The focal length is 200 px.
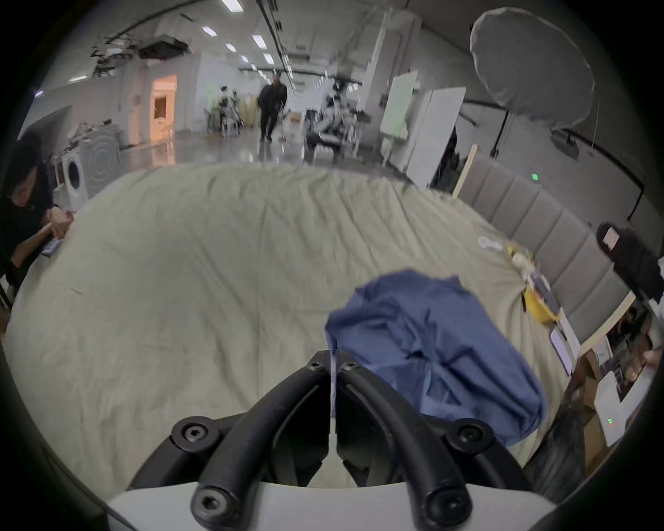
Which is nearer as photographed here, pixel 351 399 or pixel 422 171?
pixel 351 399

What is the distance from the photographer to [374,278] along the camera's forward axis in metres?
0.332

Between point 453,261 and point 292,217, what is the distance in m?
0.416

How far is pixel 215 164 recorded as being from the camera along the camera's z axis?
0.689 meters

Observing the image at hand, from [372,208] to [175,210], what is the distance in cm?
54.7

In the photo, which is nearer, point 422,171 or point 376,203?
point 376,203

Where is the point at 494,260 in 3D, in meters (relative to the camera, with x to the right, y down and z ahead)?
(0.547, -0.020, 0.520)

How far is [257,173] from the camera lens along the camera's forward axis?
64.1 cm

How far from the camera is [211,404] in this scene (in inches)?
5.60

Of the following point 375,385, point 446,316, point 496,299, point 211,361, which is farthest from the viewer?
point 496,299

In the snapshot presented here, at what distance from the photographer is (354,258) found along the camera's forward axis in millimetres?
368

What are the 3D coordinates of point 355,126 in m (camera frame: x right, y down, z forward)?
(0.464, -2.829, 3.314)

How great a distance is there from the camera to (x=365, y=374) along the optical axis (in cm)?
7.8

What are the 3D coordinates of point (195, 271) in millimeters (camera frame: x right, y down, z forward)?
(-216, 8, 263)

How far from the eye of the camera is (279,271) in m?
0.303

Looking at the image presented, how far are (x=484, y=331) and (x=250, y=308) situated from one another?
35.3 cm

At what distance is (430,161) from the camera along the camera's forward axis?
2285mm

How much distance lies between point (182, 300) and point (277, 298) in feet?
0.460

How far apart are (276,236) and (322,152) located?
3.163 metres

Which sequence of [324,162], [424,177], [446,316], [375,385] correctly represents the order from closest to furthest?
[375,385]
[446,316]
[424,177]
[324,162]

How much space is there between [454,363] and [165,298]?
1.365 ft

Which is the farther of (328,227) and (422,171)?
(422,171)

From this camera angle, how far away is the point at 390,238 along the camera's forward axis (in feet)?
1.488
